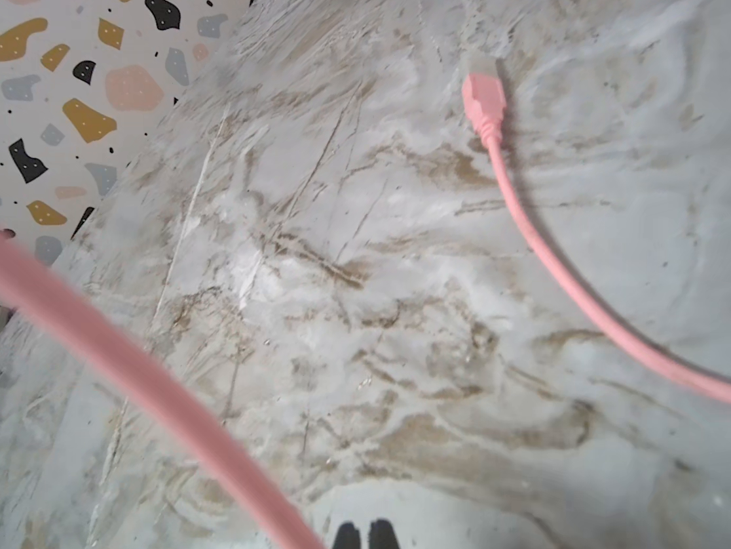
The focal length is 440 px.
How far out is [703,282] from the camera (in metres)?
0.111

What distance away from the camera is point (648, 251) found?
12.3cm

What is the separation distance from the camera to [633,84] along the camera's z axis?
0.152 metres

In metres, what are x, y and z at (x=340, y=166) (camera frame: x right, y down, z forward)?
(-0.013, -0.053, 0.238)

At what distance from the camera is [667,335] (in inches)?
4.33

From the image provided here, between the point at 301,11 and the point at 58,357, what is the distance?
0.341 meters

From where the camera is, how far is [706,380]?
0.101 metres

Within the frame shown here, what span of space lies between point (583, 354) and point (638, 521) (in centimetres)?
3.9

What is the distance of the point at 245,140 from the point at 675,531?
0.323 m

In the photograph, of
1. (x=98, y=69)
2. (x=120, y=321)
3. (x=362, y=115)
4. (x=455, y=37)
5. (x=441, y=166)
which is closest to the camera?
(x=441, y=166)

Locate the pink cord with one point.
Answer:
(126, 353)

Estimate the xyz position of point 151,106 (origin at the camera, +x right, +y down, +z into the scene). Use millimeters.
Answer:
(-271, -198, 569)

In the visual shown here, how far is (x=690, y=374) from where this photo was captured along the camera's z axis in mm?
103

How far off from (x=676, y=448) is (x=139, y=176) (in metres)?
0.492

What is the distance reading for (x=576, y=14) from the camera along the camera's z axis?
0.186 m

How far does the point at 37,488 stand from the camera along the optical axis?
0.892 ft

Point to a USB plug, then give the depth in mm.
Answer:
[485, 100], 180 mm

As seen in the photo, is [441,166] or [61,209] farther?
[61,209]

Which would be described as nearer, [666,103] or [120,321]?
[666,103]
